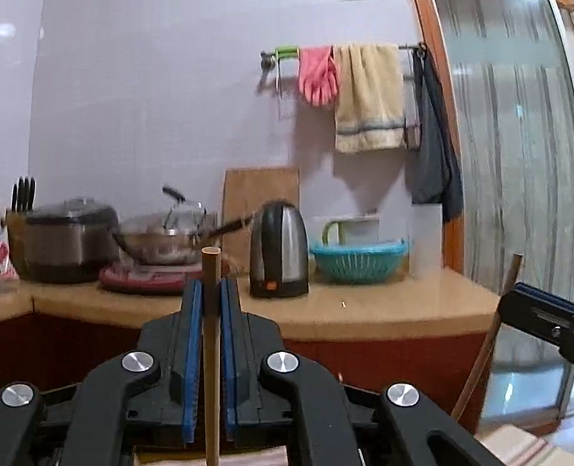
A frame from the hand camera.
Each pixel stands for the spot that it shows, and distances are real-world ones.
**need distance the spot at pixel column 43, row 377 to the spot at pixel column 54, row 299
Round it.**
25 cm.

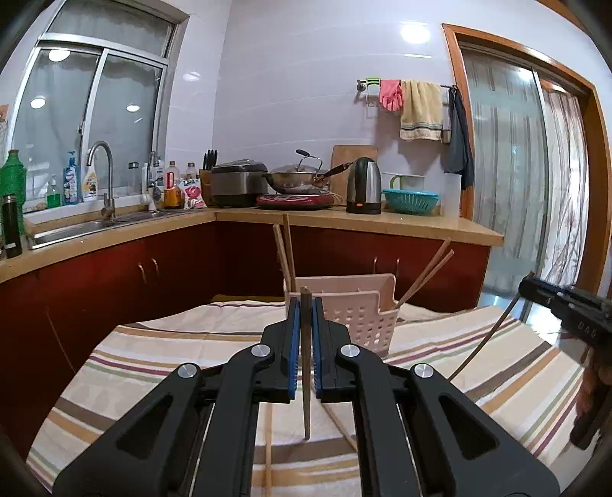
**need distance the spot at pixel column 506, row 222 to the spot at pixel column 195, row 185
Round it.**
199 cm.

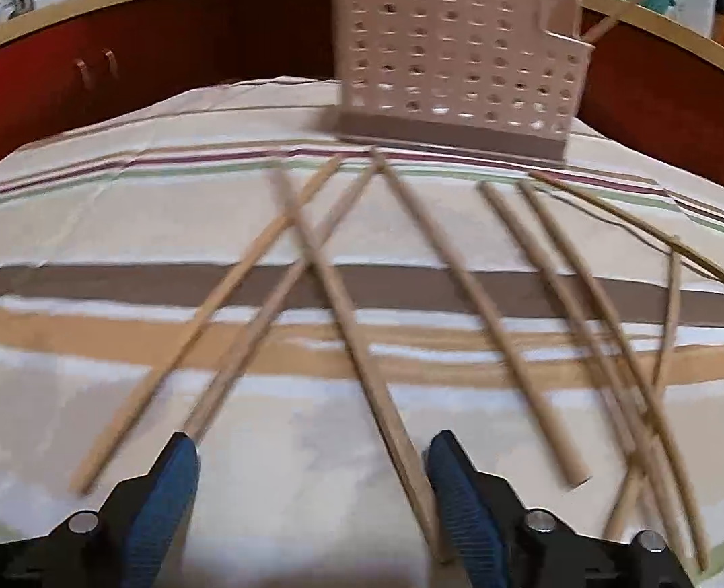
**need distance the spot at pixel column 104, row 583 to the spot at pixel column 583, row 165
Round it.**
39 cm.

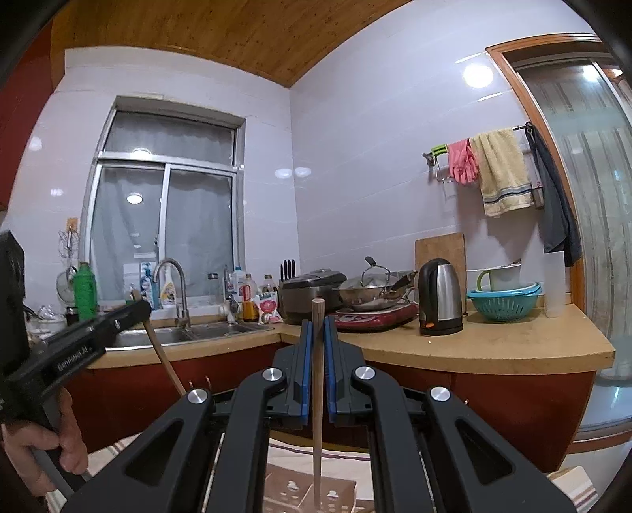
**need distance the spot at pixel column 218, row 219 to the spot at pixel column 254, row 121
Round it.**
87 cm.

